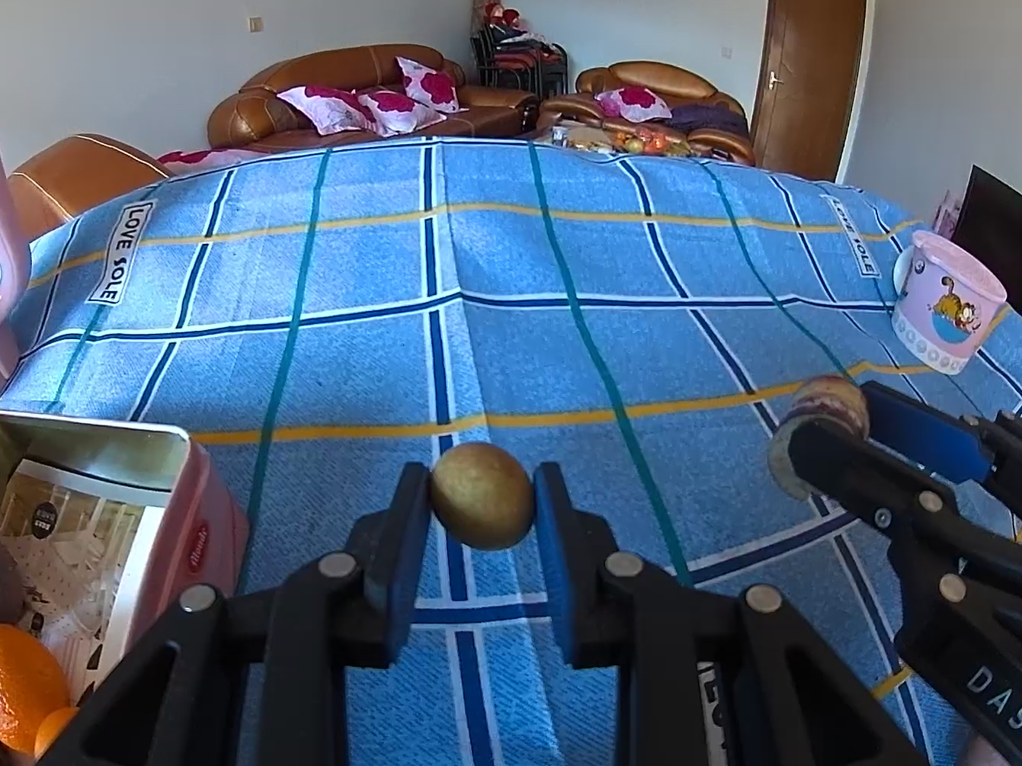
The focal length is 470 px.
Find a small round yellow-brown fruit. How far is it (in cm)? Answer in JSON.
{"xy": [483, 505], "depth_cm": 10.7}
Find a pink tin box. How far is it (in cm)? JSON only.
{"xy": [204, 527], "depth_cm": 11.7}
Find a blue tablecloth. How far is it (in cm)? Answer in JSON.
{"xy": [533, 311], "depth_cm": 24.7}
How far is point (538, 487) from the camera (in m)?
0.11
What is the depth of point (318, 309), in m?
0.25
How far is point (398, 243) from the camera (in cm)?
28.0
